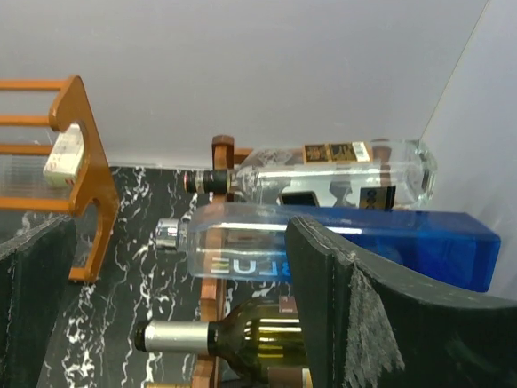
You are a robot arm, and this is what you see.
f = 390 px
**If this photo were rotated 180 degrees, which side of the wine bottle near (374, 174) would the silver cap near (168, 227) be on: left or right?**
right

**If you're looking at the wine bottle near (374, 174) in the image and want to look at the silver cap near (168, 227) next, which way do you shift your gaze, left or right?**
left

